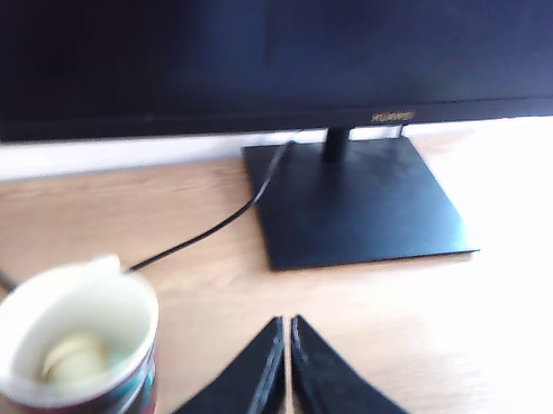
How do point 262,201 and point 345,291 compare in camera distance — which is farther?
point 262,201

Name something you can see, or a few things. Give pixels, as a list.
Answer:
- cream-beige plastic coffee capsule (74, 358)

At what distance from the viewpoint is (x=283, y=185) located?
41.5 cm

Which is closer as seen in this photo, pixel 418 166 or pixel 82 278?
pixel 82 278

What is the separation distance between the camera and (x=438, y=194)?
0.422 metres

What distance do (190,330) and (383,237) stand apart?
156mm

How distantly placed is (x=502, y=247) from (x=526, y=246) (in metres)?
0.018

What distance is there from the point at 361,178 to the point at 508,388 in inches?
7.73

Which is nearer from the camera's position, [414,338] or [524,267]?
[414,338]

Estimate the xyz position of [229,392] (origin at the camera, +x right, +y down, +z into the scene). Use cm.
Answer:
(-0.8, 3.3, 9.0)

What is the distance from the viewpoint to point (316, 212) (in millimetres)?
392

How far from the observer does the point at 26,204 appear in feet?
1.252

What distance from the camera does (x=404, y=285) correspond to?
342 millimetres

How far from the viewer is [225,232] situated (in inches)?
14.65

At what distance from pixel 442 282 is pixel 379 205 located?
0.269ft

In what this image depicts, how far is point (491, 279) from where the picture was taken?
353mm

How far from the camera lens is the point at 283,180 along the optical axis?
42.0 centimetres

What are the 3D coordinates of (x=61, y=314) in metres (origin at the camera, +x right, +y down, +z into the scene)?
(-0.107, 0.054, 0.251)
